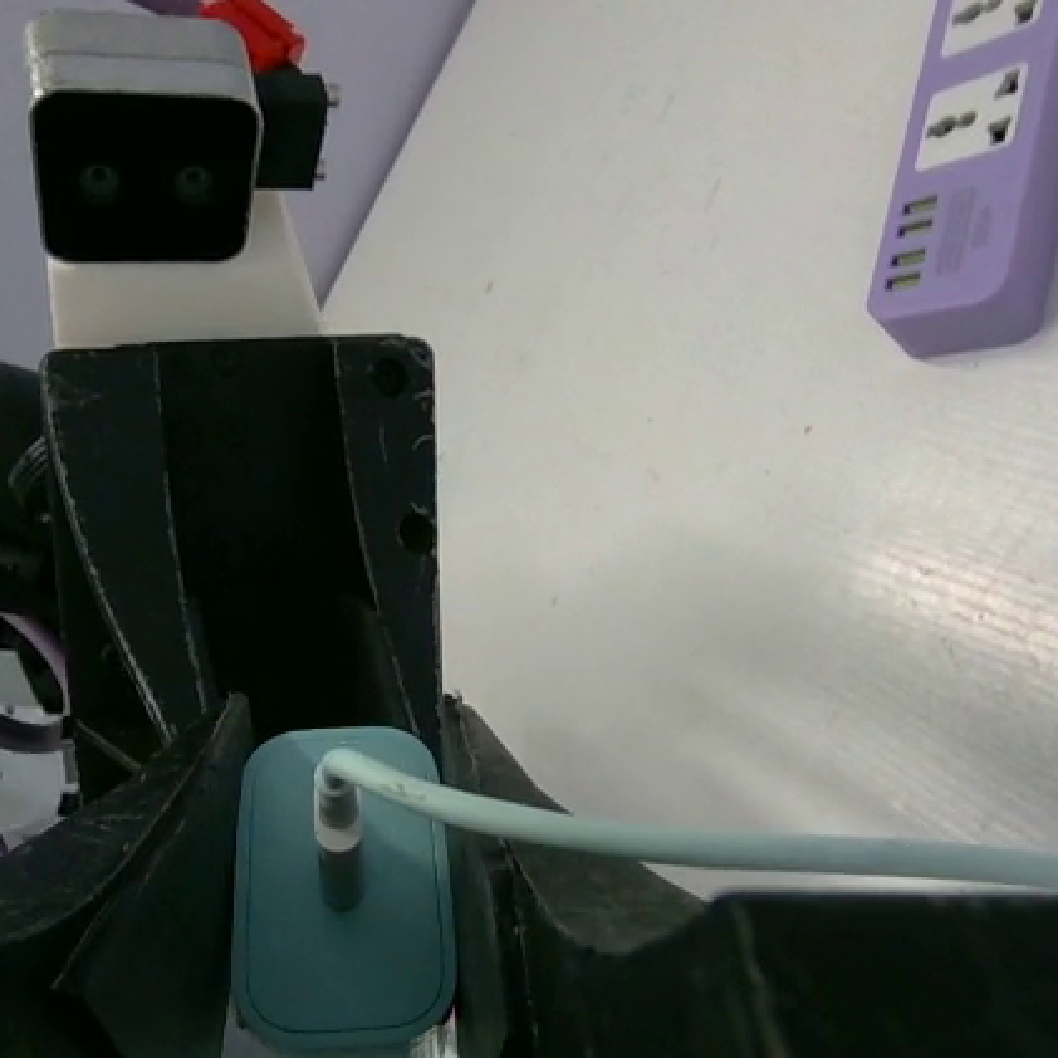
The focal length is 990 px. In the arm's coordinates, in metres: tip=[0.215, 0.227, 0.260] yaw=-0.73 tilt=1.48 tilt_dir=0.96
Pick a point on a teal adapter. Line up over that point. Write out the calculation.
Teal adapter: at (343, 986)
Spot straight below the gripper: (1053, 951)
Error right in the picture ≈ 0.010 m, after correcting for the viewing angle (in raw pixels, the point is left of the landing spot)
Error up in the picture ≈ -0.039 m
Picture right, in the arm's axes = (cos(yaw), sin(yaw)) = (cos(-0.73), sin(-0.73)) = (0.745, -0.667)
Picture up, in the arm's axes = (-sin(yaw), cos(yaw)) = (0.667, 0.745)
Move = error right × picture right + error up × picture up = 0.010 × (0.745, -0.667) + (-0.039) × (0.667, 0.745) = (-0.019, -0.036) m
Target = tip + move = (0.215, 0.227) + (-0.019, -0.036) = (0.196, 0.191) m
Distance to move = √((-0.019)² + (-0.036)²) = 0.041 m
Lined up already (within 0.02 m)? 0.041 ≥ 0.02, so no
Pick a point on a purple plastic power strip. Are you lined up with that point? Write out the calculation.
Purple plastic power strip: at (961, 282)
Spot straight below the gripper: (1053, 951)
Error right in the picture ≈ 0.051 m, after correcting for the viewing angle (in raw pixels, the point is left of the landing spot)
Error up in the picture ≈ 0.211 m
Picture right, in the arm's axes = (cos(yaw), sin(yaw)) = (cos(-0.73), sin(-0.73)) = (0.745, -0.667)
Picture up, in the arm's axes = (-sin(yaw), cos(yaw)) = (0.667, 0.745)
Move = error right × picture right + error up × picture up = 0.051 × (0.745, -0.667) + 0.211 × (0.667, 0.745) = (0.179, 0.123) m
Target = tip + move = (0.215, 0.227) + (0.179, 0.123) = (0.394, 0.350) m
Distance to move = √(0.179² + 0.123²) = 0.217 m
Lined up (within 0.02 m)? 0.217 ≥ 0.02, so no
